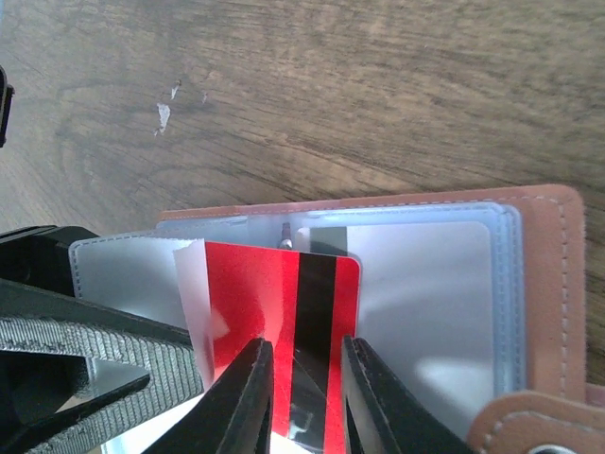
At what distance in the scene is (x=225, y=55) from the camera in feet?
0.488

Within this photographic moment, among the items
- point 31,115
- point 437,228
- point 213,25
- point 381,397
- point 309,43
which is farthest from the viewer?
point 31,115

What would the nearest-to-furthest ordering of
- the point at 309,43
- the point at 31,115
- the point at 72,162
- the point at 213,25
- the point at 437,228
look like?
the point at 437,228 → the point at 309,43 → the point at 213,25 → the point at 72,162 → the point at 31,115

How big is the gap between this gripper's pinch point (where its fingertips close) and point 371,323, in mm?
19

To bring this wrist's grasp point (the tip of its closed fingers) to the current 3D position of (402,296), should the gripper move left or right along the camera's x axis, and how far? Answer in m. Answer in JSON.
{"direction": "right", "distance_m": 0.023}

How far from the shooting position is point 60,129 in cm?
26.9

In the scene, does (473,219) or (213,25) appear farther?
(213,25)

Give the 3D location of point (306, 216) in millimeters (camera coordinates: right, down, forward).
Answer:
(2, -3, 111)

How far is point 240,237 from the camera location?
120 mm

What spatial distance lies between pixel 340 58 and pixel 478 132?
0.049 metres

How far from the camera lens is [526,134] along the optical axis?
8.2 centimetres

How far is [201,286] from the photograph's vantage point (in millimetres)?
109

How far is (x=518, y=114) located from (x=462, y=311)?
4.6 centimetres

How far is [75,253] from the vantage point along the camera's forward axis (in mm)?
122

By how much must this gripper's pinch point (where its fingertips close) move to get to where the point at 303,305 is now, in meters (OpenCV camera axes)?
(-0.001, -0.012, 0.007)

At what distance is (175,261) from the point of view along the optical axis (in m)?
0.103

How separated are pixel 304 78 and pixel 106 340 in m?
0.098

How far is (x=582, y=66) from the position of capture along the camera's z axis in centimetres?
7.6

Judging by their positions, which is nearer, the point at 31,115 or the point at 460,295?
the point at 460,295

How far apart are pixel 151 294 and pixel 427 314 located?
8.0 cm

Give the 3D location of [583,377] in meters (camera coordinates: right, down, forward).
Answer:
(0.058, 0.031, 0.075)

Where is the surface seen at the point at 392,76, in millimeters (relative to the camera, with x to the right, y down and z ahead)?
(26, -42, 103)

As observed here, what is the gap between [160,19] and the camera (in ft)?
0.595

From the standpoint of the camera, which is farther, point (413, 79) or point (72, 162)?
point (72, 162)

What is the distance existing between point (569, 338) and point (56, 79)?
34.1 centimetres

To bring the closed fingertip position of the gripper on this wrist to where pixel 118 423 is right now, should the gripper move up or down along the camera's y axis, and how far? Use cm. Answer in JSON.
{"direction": "down", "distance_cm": 1.9}

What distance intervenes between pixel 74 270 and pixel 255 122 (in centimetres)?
8.1
